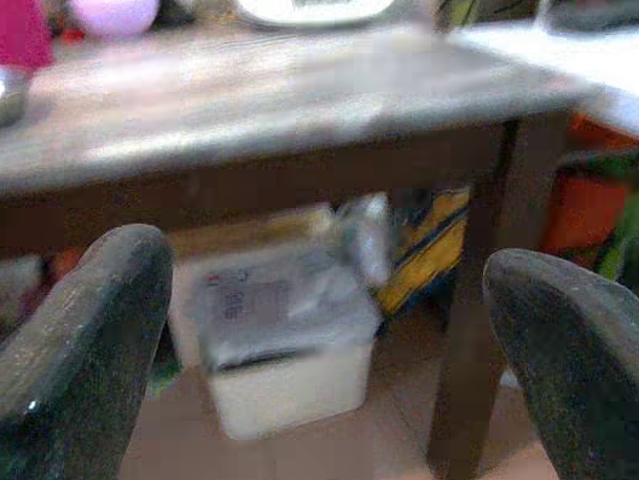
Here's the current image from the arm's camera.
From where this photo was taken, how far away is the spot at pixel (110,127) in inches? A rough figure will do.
16
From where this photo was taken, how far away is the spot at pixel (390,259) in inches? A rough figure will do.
39
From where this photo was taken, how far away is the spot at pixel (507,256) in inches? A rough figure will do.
4
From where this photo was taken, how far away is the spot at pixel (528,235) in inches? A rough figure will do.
23
